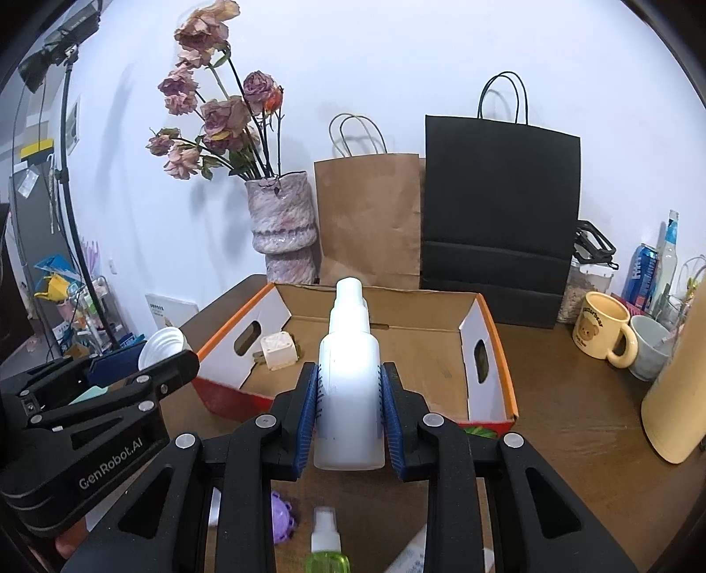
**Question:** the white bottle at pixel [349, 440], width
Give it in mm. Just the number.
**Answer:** 25

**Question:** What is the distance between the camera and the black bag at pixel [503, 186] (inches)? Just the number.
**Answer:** 12.7

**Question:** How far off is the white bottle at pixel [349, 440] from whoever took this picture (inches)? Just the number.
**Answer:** 3.6

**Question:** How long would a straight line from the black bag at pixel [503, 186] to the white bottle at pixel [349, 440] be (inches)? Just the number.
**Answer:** 15.3

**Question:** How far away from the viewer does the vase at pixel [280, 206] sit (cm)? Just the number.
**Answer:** 45.5

